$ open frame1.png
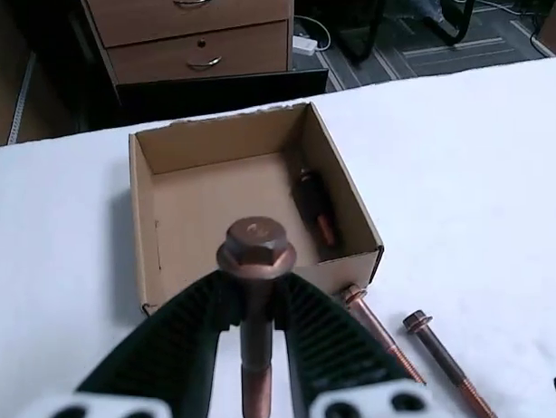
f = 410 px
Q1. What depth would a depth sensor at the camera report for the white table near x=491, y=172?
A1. around 14.5 inches

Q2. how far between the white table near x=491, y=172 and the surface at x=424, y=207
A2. around 3.1 inches

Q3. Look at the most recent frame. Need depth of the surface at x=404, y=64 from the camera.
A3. around 68.3 inches

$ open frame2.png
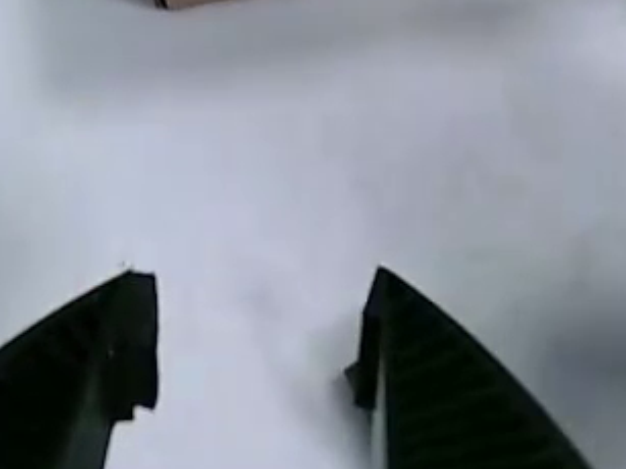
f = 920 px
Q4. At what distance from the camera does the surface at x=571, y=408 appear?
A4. around 8.9 inches

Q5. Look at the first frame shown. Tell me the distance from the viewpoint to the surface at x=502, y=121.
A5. around 16.1 inches

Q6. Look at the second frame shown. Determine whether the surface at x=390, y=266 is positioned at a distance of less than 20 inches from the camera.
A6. yes

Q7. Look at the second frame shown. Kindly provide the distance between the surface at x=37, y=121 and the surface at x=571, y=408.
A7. around 5.8 inches

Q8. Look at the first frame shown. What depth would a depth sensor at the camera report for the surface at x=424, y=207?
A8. around 13.6 inches

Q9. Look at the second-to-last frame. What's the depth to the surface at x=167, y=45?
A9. around 43.1 inches

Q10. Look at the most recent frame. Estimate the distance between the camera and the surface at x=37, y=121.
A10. around 9.1 inches

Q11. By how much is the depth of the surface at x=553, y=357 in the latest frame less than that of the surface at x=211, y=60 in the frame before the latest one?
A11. 36.8 inches

